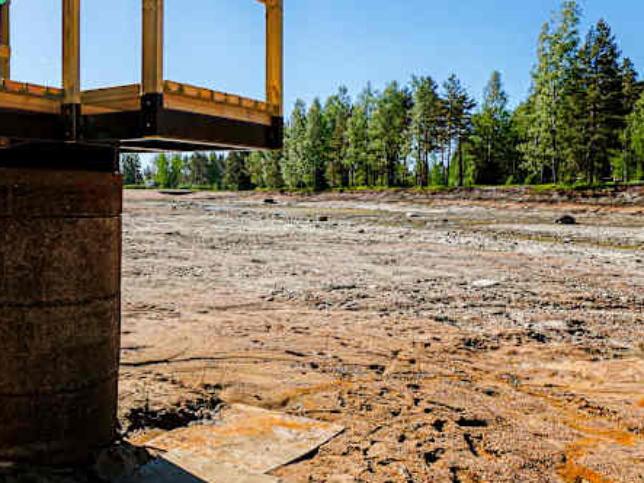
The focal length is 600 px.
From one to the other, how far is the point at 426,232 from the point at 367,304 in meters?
17.4

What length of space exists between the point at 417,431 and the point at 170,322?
5148 millimetres

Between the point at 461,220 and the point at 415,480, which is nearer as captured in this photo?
the point at 415,480

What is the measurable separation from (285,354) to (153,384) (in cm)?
201

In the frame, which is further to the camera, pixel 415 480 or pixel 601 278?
pixel 601 278

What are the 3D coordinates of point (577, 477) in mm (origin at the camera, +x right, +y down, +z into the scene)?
(2012, 1862, 4775)

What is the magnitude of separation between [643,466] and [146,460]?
401 cm

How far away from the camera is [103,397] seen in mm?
4534

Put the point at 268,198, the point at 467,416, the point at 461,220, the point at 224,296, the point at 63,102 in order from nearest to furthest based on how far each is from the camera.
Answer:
1. the point at 63,102
2. the point at 467,416
3. the point at 224,296
4. the point at 461,220
5. the point at 268,198

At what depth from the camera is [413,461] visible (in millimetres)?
4886

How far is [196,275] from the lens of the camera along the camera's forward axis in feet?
47.1

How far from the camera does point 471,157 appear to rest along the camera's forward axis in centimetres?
7628

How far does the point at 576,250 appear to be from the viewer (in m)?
20.9

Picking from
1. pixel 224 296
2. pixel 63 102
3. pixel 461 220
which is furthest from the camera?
pixel 461 220

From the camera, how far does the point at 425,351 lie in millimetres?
8343

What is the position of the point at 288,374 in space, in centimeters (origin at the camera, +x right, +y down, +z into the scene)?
(-39, 155, 700)

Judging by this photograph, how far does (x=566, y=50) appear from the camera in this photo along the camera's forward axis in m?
53.4

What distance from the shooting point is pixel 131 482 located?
4.18 metres

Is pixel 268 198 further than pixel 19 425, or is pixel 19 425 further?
pixel 268 198

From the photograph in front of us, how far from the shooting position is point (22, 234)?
159 inches

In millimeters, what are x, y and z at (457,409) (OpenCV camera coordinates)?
(1363, 1700, 6115)

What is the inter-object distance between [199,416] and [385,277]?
30.9 feet

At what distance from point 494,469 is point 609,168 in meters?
76.4
